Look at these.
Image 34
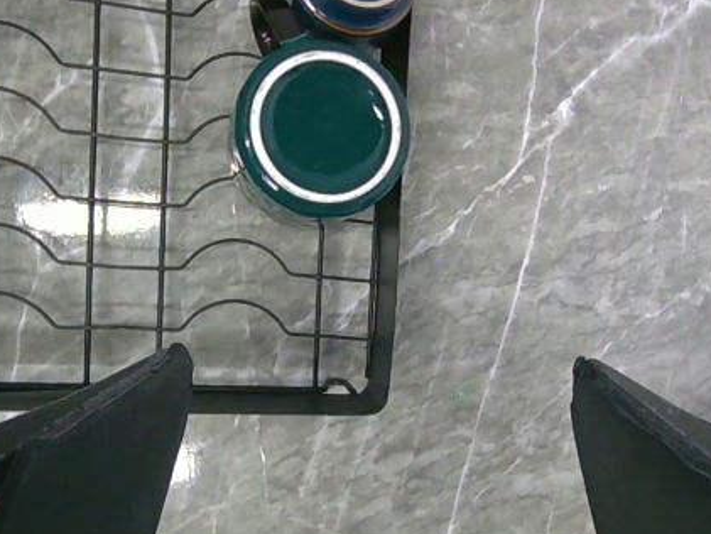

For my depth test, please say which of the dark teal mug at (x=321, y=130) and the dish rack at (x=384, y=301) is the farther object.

The more distant is the dish rack.

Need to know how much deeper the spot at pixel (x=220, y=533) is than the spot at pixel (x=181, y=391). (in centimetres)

Approximately 26.4 cm.

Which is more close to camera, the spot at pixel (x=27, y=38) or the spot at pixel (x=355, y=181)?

It looks like the spot at pixel (x=355, y=181) is nearer.

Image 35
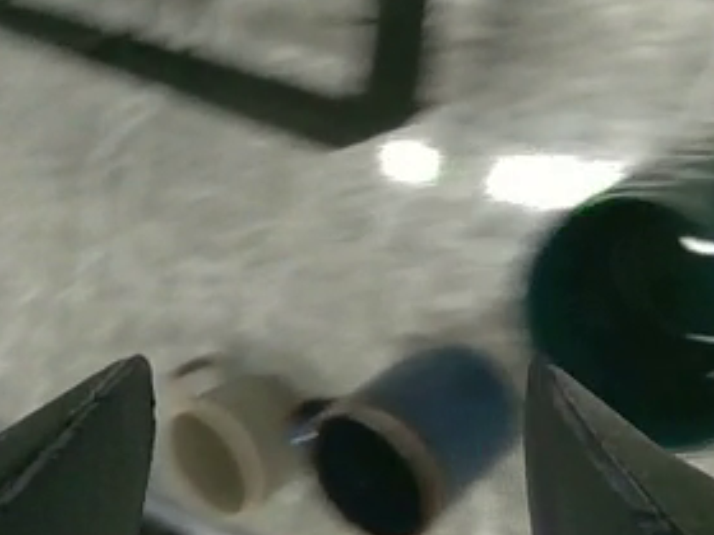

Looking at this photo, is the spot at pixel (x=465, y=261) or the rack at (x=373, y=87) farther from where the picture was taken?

Looks like the spot at pixel (x=465, y=261).

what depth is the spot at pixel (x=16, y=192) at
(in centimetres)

About 61.8 cm.

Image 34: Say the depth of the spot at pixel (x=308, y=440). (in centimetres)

Estimated at 42.3 cm.

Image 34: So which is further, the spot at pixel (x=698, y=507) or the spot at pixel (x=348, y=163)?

The spot at pixel (x=348, y=163) is further away.

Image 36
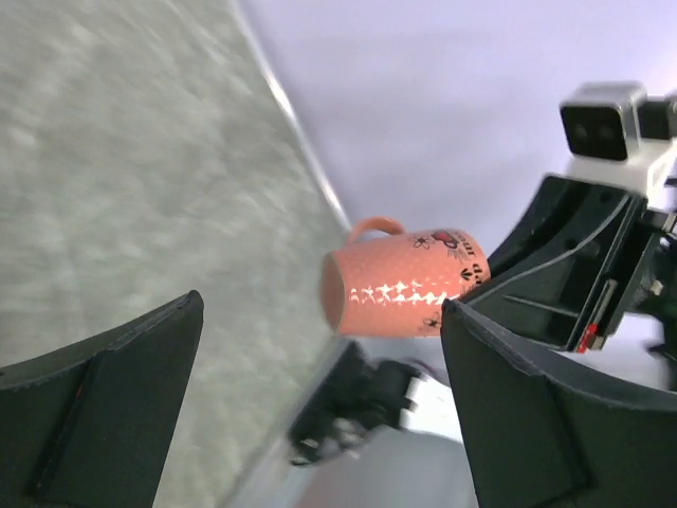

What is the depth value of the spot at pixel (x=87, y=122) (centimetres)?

Maybe 42.8 cm.

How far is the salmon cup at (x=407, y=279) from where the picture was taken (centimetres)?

It's roughly 22.6 cm from the lens.

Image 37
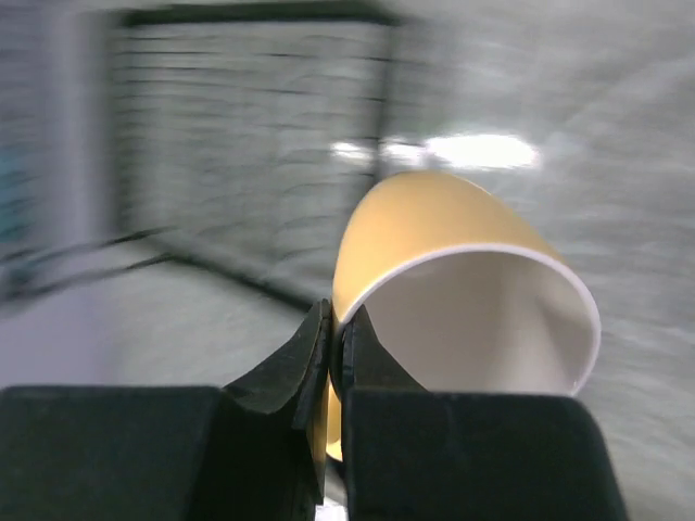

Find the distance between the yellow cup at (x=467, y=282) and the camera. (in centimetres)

Roughly 18.4 cm.

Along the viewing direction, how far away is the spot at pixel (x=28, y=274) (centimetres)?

About 67.1 cm from the camera.

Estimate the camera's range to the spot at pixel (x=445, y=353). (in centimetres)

Somewhere near 17.7 cm.

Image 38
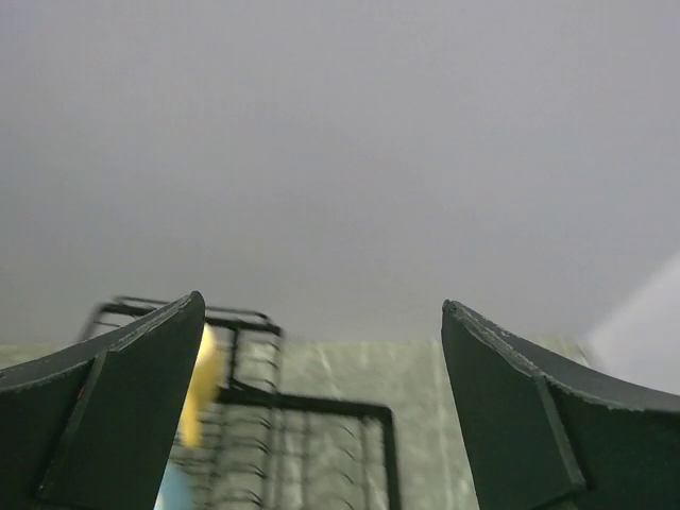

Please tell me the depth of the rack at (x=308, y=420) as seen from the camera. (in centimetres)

Estimated at 65.4 cm.

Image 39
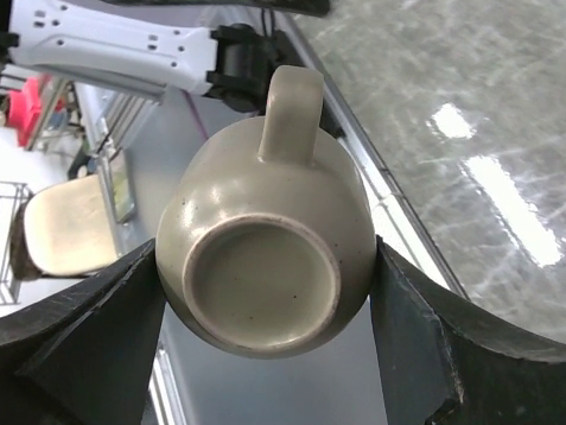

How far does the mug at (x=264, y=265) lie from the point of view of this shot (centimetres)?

The camera is 11.6 cm from the mug at (x=264, y=265).

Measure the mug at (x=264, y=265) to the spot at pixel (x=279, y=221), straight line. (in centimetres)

It comes to 1.3 cm.

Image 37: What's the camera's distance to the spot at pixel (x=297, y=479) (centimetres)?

Roughly 6.2 cm.

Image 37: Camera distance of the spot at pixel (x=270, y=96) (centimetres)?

Estimated at 48.7 cm.

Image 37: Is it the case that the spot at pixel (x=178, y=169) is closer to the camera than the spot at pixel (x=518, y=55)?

no

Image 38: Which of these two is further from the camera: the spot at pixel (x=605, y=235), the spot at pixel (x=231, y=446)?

That would be the spot at pixel (x=605, y=235).

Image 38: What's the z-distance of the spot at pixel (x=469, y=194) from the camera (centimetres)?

It's roughly 58.3 cm from the lens.

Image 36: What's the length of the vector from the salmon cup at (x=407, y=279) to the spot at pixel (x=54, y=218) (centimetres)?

About 35.3 cm.

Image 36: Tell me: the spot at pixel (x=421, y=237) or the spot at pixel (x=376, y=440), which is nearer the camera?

The spot at pixel (x=421, y=237) is closer to the camera.

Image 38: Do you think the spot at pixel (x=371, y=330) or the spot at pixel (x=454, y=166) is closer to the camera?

It looks like the spot at pixel (x=454, y=166) is nearer.

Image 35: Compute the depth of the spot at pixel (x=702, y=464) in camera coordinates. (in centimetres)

Its depth is about 40.6 cm.

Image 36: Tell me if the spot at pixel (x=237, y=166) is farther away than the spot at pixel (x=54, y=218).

yes

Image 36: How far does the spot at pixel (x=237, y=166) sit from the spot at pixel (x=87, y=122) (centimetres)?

About 19.3 cm apart.

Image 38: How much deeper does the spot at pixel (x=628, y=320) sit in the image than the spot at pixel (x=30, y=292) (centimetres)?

The spot at pixel (x=628, y=320) sits 27.0 cm further back.

